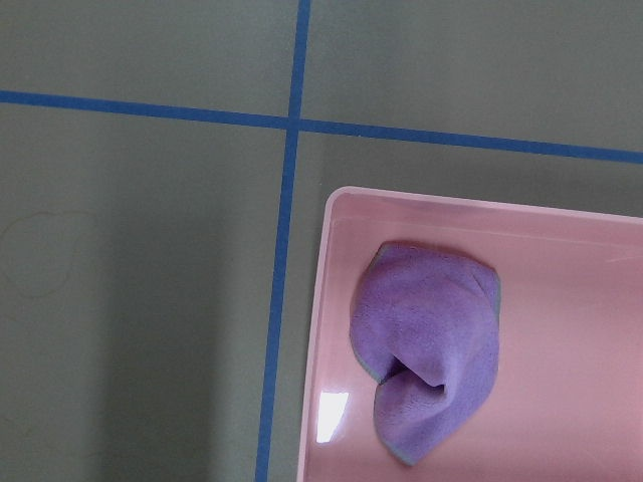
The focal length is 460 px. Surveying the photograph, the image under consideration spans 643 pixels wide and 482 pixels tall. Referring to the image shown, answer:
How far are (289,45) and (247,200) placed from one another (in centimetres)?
13.6

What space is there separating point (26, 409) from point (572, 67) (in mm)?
541

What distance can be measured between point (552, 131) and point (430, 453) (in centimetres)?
29.2

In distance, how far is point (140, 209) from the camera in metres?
0.384

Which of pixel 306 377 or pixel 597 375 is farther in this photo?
pixel 597 375

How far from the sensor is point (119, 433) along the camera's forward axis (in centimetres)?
37.9

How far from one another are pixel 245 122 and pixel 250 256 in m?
0.113

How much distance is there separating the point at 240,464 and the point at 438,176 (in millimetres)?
292

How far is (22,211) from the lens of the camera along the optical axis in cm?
38.0

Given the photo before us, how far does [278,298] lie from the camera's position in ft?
1.268

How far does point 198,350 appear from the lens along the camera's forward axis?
384 mm

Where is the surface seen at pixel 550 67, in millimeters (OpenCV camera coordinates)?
(196, -149, 401)

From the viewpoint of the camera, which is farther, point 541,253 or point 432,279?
point 541,253

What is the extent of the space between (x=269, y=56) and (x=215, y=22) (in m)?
0.054

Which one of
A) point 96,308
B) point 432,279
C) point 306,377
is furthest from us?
point 96,308

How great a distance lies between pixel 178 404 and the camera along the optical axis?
1.253 ft

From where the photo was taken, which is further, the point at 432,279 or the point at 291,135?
the point at 291,135

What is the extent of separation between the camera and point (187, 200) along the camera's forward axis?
38.6 centimetres

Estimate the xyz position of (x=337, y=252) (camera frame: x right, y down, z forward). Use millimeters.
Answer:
(12, 11, 385)

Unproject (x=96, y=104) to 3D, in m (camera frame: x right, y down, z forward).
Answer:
(-0.187, -0.112, 0.385)

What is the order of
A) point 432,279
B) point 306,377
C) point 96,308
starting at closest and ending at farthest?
point 306,377
point 432,279
point 96,308

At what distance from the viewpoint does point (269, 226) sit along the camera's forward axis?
1.272 ft

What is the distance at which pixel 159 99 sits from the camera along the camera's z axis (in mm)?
387
